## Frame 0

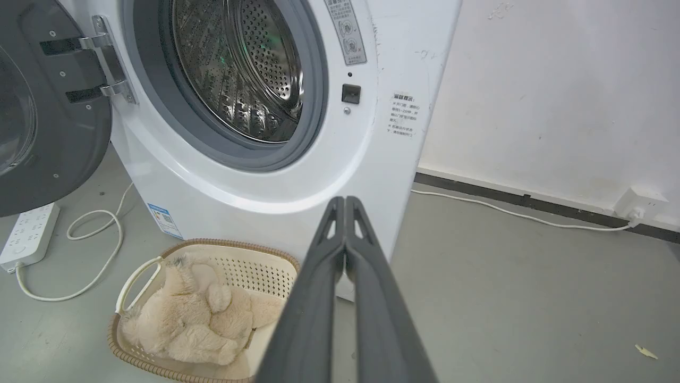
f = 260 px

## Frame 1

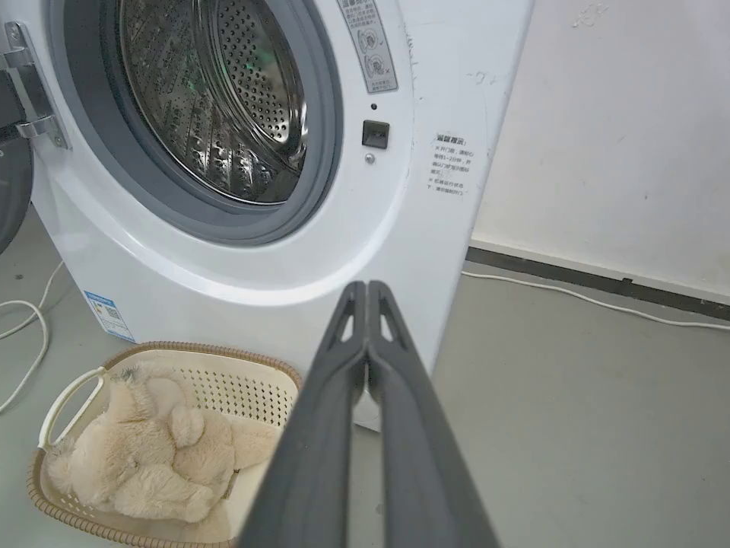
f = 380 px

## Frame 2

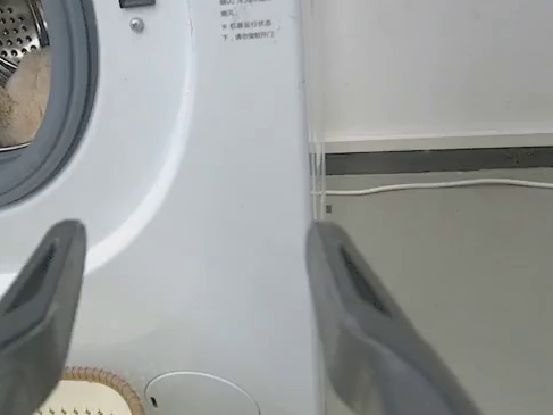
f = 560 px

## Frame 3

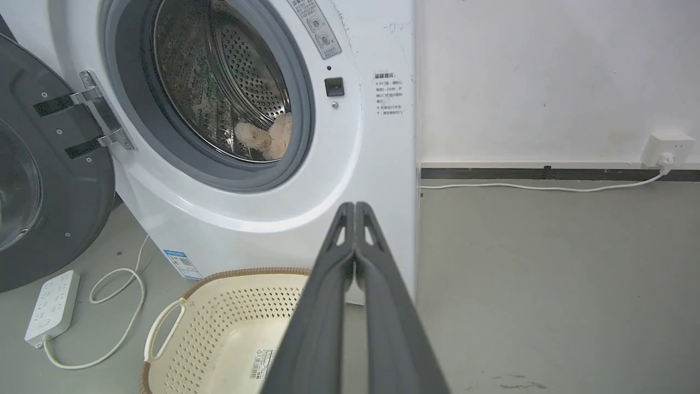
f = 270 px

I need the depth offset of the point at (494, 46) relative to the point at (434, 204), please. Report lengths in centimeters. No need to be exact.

roughly -17 centimeters

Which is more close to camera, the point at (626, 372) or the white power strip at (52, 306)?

the point at (626, 372)

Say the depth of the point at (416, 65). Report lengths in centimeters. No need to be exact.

roughly 28 centimeters

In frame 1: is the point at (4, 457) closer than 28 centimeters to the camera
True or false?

false

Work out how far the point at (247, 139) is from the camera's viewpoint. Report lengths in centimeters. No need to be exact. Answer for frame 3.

roughly 52 centimeters

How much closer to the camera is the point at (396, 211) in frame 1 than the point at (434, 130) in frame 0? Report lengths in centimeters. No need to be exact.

50 centimeters

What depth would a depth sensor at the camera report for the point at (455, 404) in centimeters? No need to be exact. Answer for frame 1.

roughly 66 centimeters

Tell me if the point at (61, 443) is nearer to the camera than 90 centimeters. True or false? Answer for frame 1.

true

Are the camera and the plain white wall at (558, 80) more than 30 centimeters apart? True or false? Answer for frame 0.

true

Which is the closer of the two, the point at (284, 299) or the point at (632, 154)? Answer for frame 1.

the point at (284, 299)

